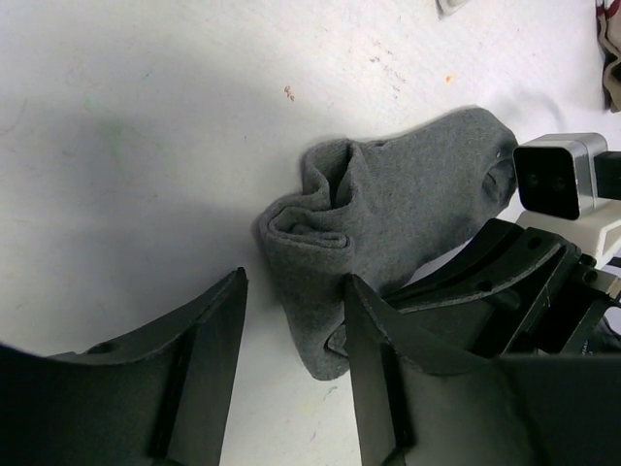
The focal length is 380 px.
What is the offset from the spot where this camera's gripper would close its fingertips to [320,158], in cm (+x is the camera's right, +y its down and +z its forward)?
(1.1, -5.0, 0.9)

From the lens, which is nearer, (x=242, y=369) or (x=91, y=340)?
(x=91, y=340)

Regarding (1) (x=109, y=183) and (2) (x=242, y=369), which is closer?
(1) (x=109, y=183)

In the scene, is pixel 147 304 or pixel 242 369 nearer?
pixel 147 304

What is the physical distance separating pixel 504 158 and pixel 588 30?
16.6 centimetres

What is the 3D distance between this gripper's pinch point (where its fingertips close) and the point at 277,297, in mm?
23

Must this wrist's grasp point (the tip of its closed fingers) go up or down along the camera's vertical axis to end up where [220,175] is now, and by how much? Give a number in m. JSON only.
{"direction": "up", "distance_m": 0.039}

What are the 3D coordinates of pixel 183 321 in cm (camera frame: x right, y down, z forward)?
(-3.1, 2.1, 9.2)

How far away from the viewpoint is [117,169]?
111 millimetres

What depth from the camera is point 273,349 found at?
177mm

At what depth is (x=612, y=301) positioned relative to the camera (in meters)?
0.170

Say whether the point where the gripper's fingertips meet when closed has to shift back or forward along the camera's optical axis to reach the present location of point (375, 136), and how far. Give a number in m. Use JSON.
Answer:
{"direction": "forward", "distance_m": 0.029}

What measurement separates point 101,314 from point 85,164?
48mm

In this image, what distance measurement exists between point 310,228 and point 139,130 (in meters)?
0.073

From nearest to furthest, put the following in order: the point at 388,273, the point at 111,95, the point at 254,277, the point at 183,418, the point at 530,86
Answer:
the point at 183,418, the point at 111,95, the point at 254,277, the point at 388,273, the point at 530,86

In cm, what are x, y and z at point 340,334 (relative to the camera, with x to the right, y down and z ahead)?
(1.5, 4.6, 17.8)

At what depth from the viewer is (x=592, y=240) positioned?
0.618ft

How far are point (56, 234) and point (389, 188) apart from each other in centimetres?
14.0

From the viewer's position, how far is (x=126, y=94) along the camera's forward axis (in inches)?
4.21

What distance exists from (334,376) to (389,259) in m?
0.067

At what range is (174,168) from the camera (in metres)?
0.122

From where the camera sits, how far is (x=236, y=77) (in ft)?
0.414

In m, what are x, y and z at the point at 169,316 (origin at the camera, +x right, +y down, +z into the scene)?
(-0.035, 0.021, 0.096)

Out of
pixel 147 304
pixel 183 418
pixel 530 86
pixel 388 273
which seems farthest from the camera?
pixel 530 86

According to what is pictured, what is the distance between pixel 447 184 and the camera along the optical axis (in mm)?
222

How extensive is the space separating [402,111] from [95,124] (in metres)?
0.136

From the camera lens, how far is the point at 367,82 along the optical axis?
0.165 meters
